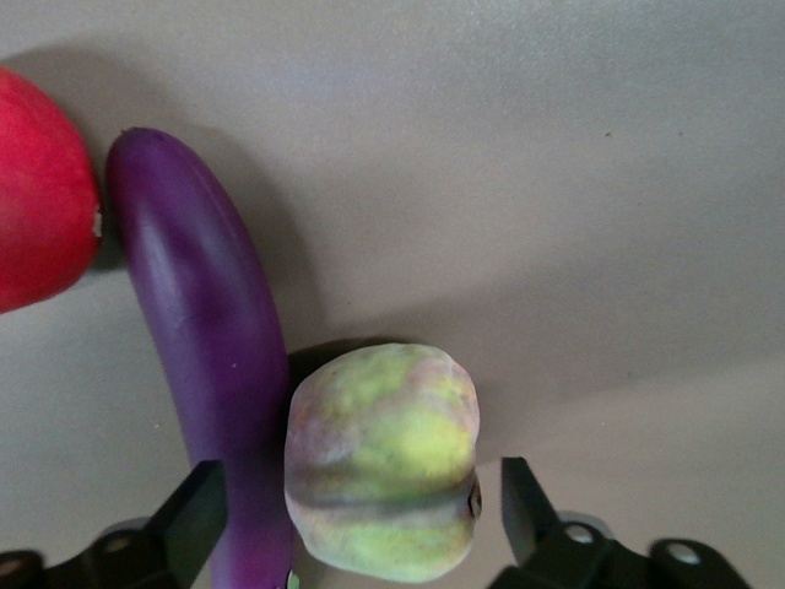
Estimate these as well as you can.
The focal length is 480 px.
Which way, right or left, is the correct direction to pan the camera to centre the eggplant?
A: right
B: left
B
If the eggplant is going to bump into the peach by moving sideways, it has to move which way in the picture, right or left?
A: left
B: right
B
